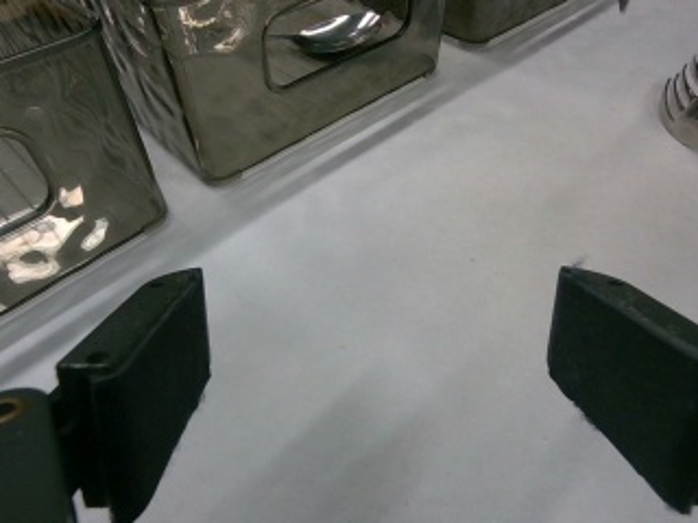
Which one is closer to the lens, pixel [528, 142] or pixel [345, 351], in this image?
pixel [345, 351]
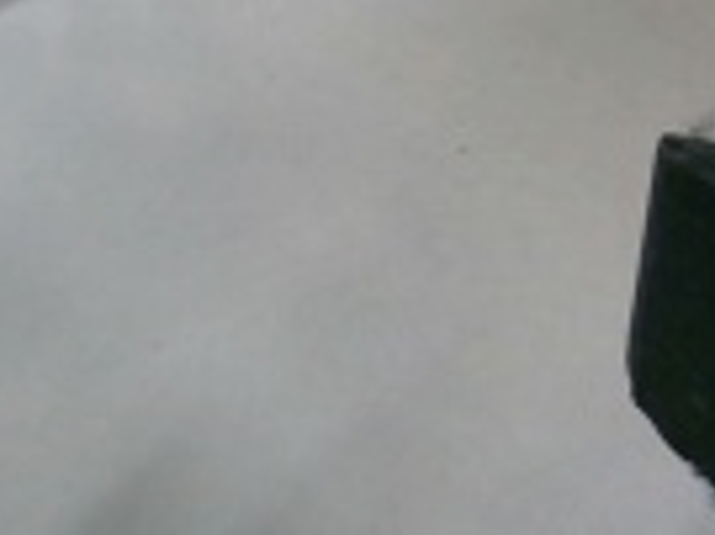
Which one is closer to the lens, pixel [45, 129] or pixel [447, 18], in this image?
pixel [45, 129]
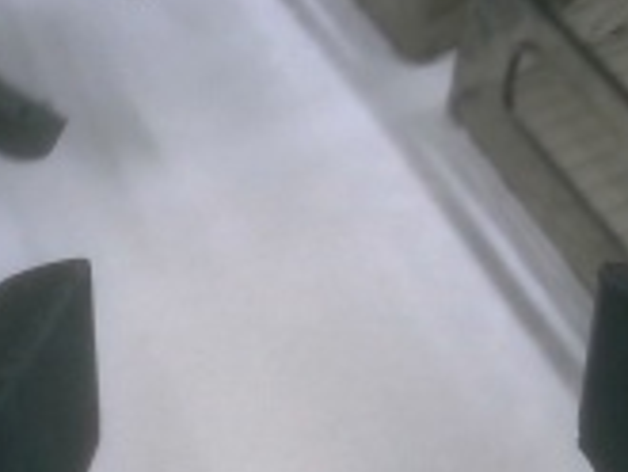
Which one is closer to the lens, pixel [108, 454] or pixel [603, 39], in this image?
pixel [108, 454]
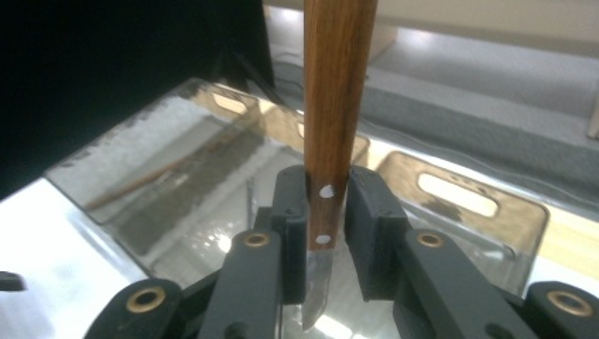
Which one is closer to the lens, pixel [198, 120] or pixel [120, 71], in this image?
pixel [198, 120]
